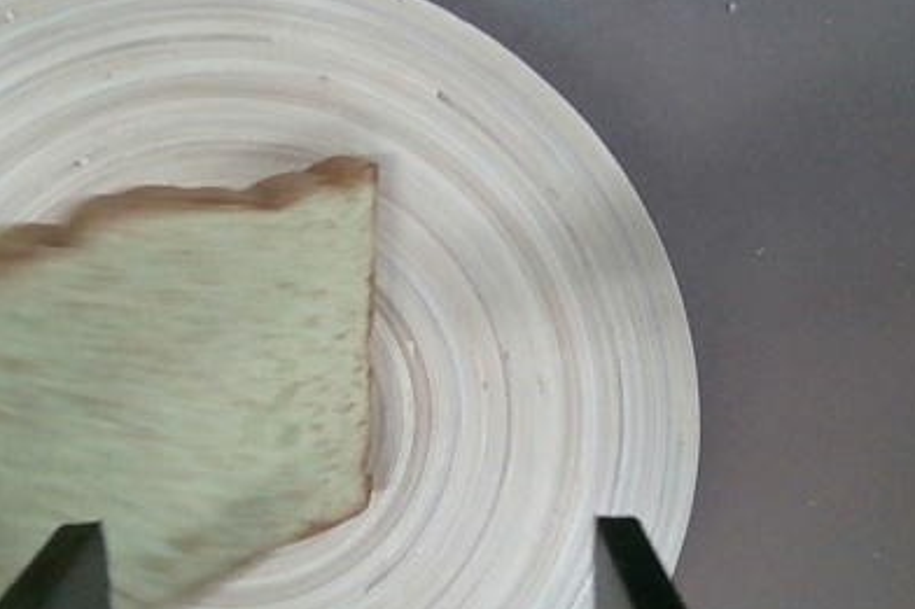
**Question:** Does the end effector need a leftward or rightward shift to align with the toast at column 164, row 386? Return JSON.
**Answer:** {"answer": "left"}

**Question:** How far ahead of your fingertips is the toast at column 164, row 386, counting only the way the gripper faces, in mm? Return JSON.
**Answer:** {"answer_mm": 106}

